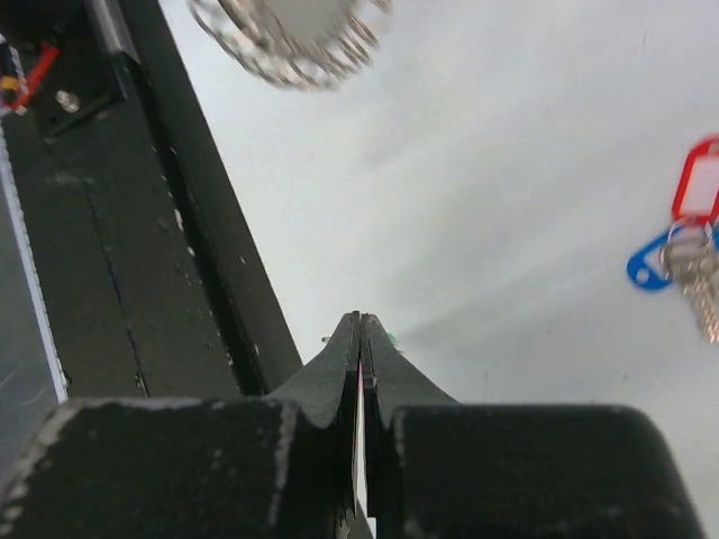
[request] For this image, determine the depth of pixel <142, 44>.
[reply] Approx. 34 centimeters
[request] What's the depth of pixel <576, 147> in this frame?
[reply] Approx. 24 centimeters
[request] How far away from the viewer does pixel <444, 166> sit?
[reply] Approx. 26 centimeters
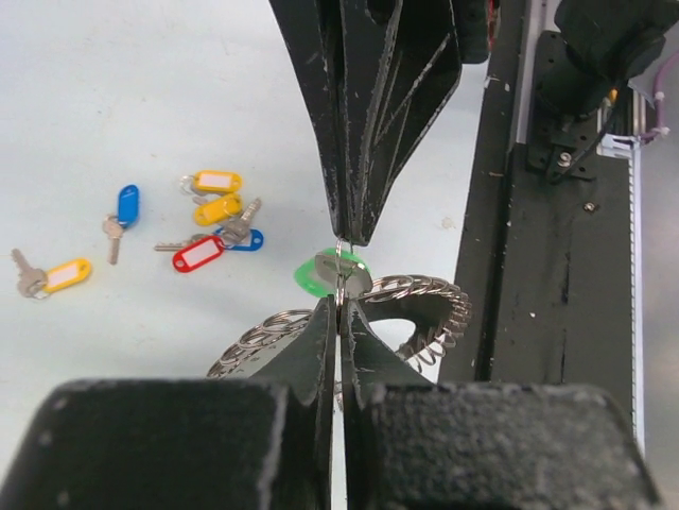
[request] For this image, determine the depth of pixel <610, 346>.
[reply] Approx. 36 centimeters
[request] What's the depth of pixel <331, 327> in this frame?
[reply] Approx. 11 centimeters
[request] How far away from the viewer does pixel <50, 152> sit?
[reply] Approx. 43 centimeters
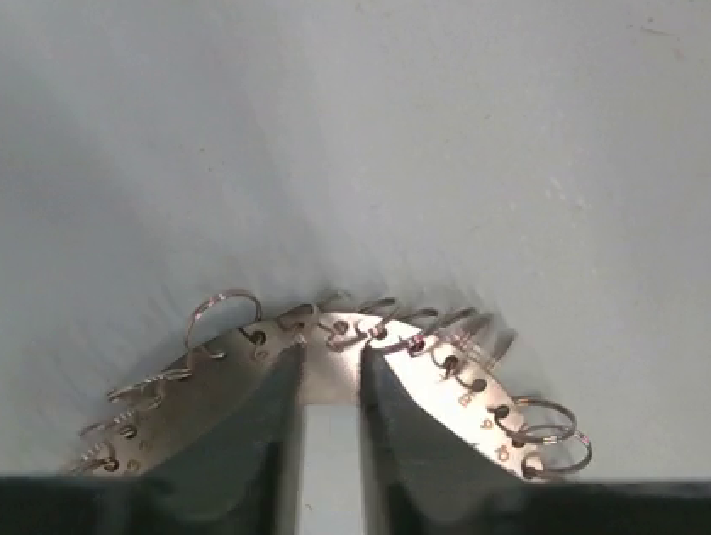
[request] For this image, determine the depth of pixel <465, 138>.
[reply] Approx. 18 centimeters
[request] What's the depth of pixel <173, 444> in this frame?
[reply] Approx. 18 centimeters
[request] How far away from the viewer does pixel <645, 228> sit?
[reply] Approx. 19 centimeters
